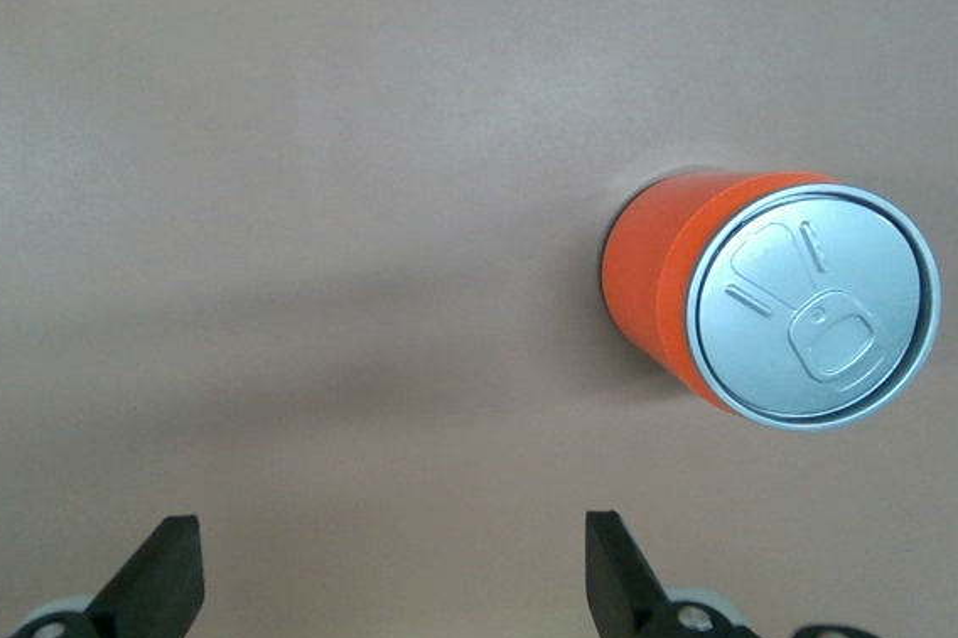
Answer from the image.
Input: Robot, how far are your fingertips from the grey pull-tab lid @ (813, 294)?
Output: about 36.9 cm
